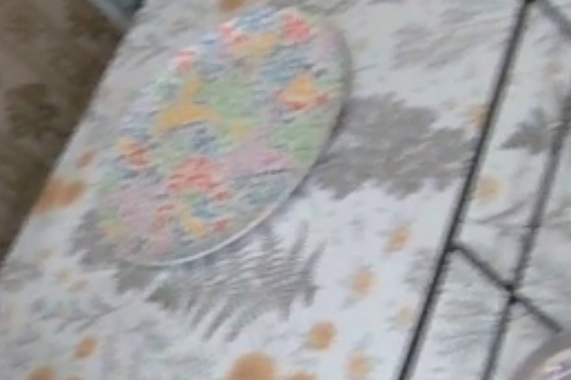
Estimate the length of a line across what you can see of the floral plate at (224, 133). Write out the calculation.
True span ≈ 25.2 cm
Edges: (121, 253), (320, 22)
Apparent span = √((320 − 121)² + (253 − 22)²) = 305 px
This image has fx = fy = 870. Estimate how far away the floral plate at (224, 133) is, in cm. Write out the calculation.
Distance = focal length × true span ÷ apparent span = 870 × 25.2 ÷ 305 = 71.9 cm
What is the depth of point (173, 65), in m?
0.822
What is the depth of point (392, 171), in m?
0.581
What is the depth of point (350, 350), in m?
0.522
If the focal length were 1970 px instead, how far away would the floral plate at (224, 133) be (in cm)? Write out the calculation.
Distance = focal length × true span ÷ apparent span = 1970 × 25.2 ÷ 305 = 162.8 cm
